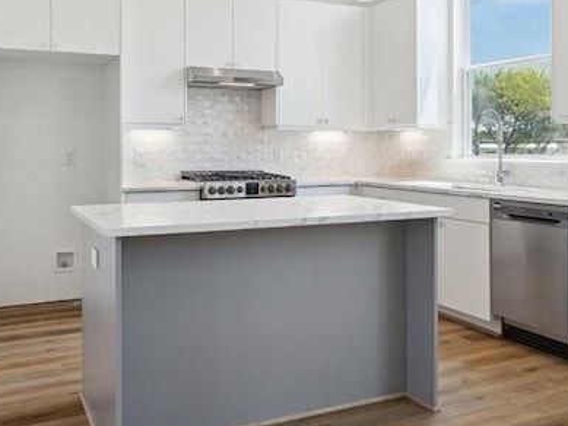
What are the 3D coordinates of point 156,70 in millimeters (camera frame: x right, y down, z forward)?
(-956, -1071, 4682)

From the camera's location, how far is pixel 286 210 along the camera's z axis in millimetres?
2724

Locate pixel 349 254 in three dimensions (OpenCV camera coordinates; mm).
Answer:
(306, 191, 2977)

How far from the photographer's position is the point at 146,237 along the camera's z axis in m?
2.55

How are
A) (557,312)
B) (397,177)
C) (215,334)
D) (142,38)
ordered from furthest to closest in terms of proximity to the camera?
(397,177) → (142,38) → (557,312) → (215,334)

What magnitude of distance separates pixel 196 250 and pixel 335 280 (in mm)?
692

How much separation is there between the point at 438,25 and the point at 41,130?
3.25 metres

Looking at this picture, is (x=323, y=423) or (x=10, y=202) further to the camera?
(x=10, y=202)

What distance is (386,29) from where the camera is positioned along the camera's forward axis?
530cm

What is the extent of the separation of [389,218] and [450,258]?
1840 mm

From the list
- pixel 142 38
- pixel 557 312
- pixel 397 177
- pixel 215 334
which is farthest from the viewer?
pixel 397 177

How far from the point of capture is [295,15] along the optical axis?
5223 millimetres

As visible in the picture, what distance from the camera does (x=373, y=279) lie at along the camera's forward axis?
3046 millimetres

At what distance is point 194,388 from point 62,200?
276 cm

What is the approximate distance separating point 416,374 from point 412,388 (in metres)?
0.09

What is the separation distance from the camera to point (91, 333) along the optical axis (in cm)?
283

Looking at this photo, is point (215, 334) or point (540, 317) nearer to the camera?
point (215, 334)

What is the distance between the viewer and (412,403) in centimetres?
308

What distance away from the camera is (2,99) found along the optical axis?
4.67 m

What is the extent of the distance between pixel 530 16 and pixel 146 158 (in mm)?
3099

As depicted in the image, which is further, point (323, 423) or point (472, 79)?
point (472, 79)

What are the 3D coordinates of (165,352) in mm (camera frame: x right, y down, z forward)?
(-481, 563, 2630)

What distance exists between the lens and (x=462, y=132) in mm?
5136
